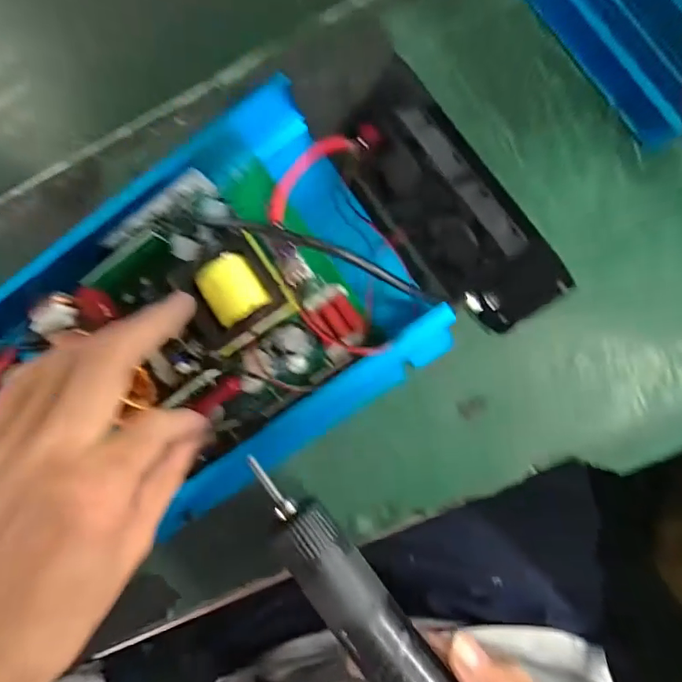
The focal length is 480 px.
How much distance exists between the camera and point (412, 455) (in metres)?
0.274

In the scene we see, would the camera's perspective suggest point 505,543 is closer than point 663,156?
No

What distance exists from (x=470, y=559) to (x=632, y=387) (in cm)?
23.7

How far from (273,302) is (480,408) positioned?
0.422 feet

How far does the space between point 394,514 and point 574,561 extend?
0.286 m

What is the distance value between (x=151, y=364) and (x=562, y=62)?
0.278m

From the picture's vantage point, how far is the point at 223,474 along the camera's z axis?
0.275 meters

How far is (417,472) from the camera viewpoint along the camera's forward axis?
27.4 centimetres

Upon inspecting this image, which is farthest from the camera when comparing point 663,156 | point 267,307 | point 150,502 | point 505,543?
point 505,543

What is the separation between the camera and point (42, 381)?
187mm

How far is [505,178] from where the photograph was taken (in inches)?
10.63

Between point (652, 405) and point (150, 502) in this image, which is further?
point (652, 405)

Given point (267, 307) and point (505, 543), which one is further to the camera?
point (505, 543)

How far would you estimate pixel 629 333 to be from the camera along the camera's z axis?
0.861 feet

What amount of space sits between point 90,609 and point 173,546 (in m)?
0.102

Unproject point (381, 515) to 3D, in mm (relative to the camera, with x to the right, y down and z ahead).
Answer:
(23, 100, 273)

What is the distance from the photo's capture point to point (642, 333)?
0.858ft

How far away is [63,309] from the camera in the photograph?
245 mm

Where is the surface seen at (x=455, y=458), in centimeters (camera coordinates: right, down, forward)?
(6.4, 6.7, 27.2)

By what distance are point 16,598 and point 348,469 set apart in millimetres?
164

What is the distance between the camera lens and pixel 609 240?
0.266m

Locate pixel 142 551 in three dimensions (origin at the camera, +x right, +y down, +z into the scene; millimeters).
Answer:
(-87, 92, 204)

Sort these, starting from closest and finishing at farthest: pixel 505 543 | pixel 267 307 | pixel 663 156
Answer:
pixel 267 307
pixel 663 156
pixel 505 543
